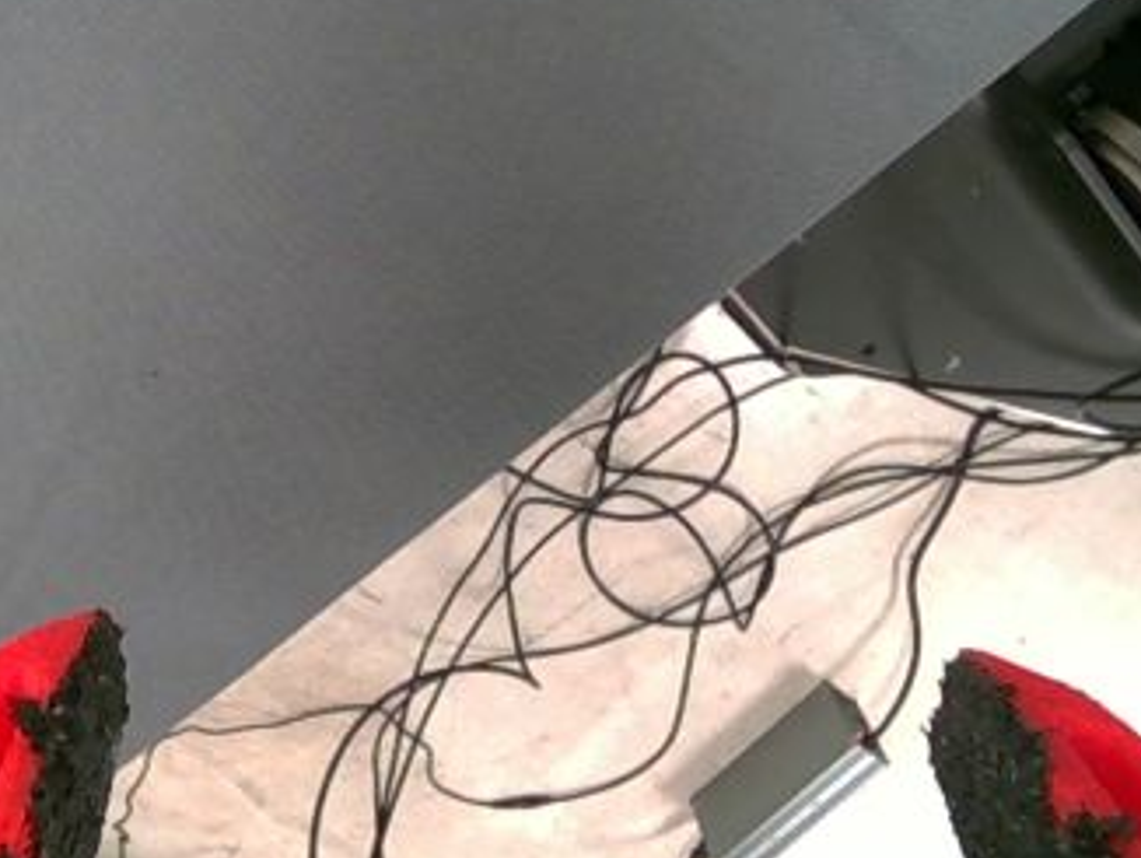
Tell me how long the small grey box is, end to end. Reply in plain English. Roughly 0.22 m.
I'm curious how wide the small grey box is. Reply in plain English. roughly 0.10 m
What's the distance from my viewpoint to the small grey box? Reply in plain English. The small grey box sits about 1.39 m away.
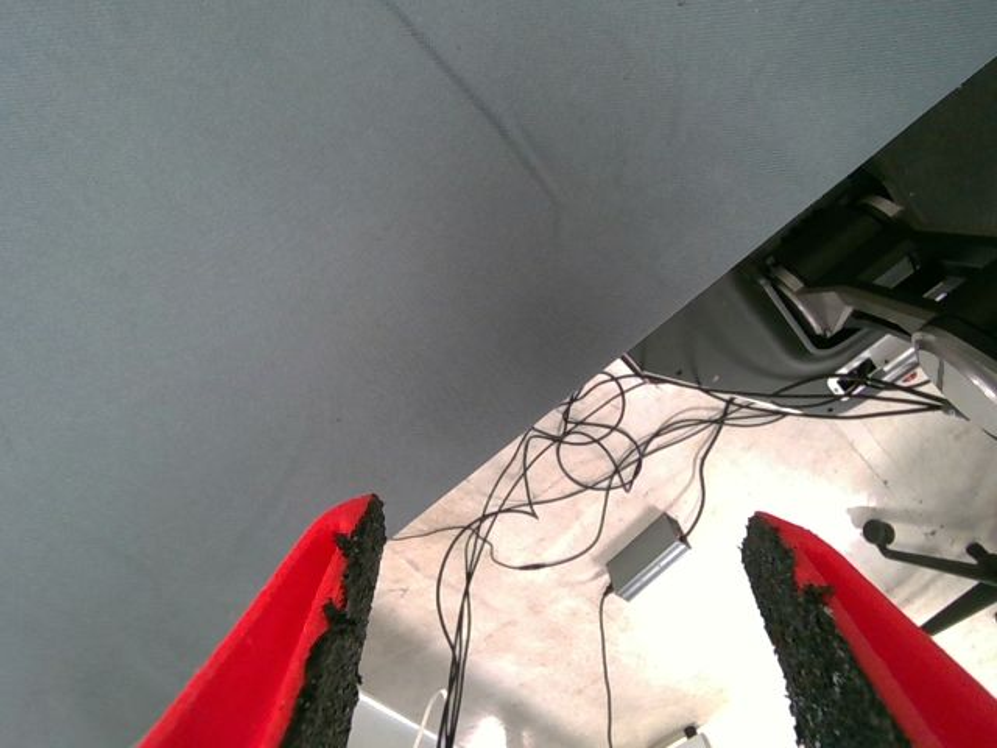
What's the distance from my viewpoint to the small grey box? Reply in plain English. The small grey box sits about 1.43 m away.
